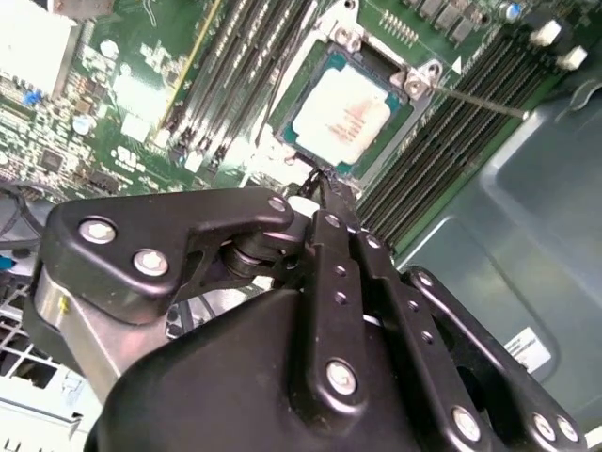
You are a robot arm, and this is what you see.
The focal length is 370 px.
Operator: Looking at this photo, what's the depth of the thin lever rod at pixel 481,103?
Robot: 206 millimeters
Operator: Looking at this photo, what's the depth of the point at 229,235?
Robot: 102 millimeters
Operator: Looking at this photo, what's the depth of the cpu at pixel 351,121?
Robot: 204 millimeters
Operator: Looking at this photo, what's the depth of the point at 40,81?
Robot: 191 millimeters
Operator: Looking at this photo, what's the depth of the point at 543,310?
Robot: 154 millimeters
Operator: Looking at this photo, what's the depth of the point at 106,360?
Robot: 64 millimeters
